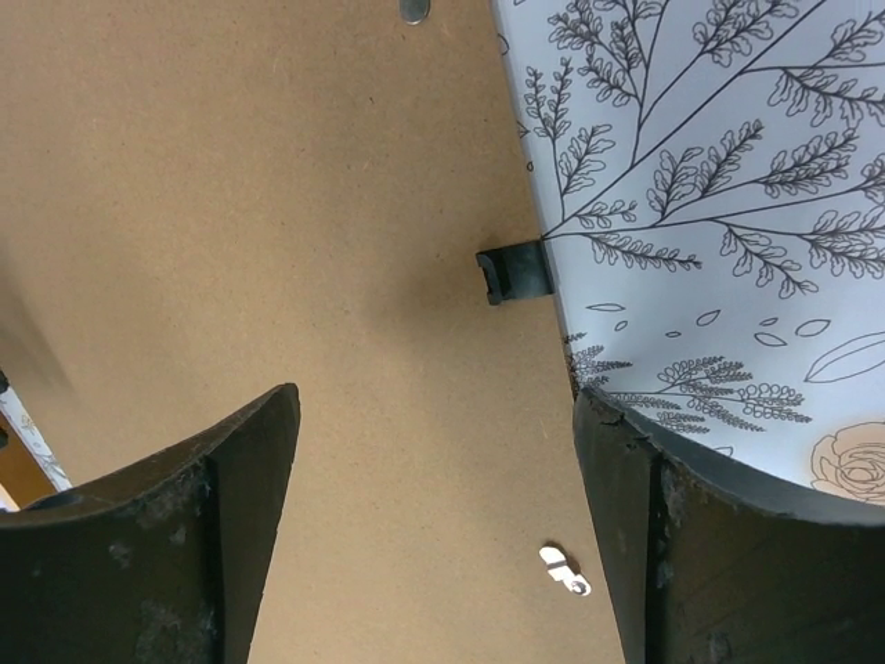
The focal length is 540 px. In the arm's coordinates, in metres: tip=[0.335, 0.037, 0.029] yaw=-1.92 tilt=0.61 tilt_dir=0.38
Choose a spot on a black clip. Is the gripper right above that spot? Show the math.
Black clip: pixel (517, 273)
Going straight down, the gripper lands at: (460, 365)
Offset right in the image ≈ 0.017 m
Offset up in the image ≈ 0.032 m
Image right, in the arm's axes = (cos(yaw), sin(yaw)) = (cos(-1.92), sin(-1.92)) = (-0.342, -0.940)
Image up, in the arm's axes = (-sin(yaw), cos(yaw)) = (0.940, -0.342)
Move = offset right · image right + offset up · image up = 0.017 · (-0.342, -0.940) + 0.032 · (0.940, -0.342) = (0.024, -0.027) m
Target = tip + move = (0.335, 0.037) + (0.024, -0.027) = (0.359, 0.010) m
Length of the move = √(0.024² + (-0.027)²) = 0.036 m
Lined up (within 0.02 m)? 0.036 ≥ 0.02, so no
